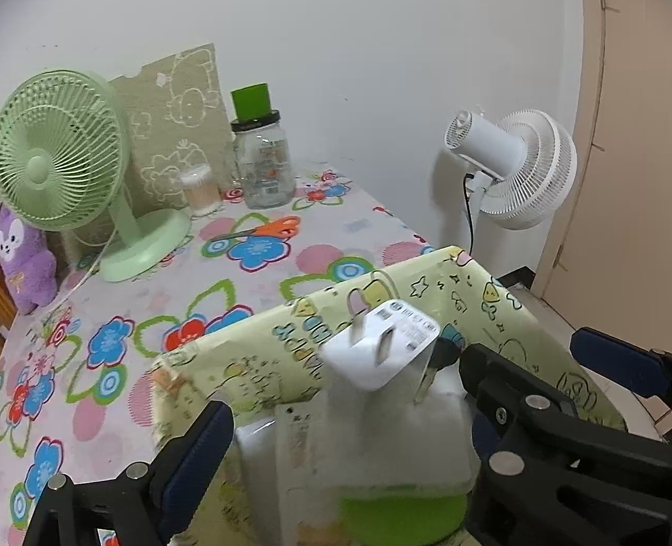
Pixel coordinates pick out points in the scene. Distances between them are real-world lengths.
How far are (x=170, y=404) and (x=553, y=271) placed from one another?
1.35 m

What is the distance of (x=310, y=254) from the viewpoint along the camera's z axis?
365mm

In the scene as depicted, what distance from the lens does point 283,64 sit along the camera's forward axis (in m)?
0.47

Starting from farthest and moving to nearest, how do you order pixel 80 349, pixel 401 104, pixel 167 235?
pixel 401 104 → pixel 167 235 → pixel 80 349

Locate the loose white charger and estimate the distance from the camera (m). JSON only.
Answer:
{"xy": [380, 351], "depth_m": 0.112}

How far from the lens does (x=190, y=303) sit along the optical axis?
0.33m

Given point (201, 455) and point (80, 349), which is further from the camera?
point (80, 349)

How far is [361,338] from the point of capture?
11.7 cm

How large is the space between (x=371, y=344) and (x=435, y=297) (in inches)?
4.00

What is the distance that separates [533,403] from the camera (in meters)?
0.07

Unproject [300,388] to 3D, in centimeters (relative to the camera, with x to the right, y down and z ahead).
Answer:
(-2.3, 7.2, 19.2)

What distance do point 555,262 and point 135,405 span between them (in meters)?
1.35

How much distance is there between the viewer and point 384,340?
0.383 feet

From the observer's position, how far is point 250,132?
40.0 cm

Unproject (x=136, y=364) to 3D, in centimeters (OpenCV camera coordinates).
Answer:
(-20.3, 8.5, 26.8)

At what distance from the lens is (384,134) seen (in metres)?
0.64

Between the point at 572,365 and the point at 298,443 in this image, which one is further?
the point at 298,443

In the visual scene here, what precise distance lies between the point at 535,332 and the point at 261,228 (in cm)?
36.2
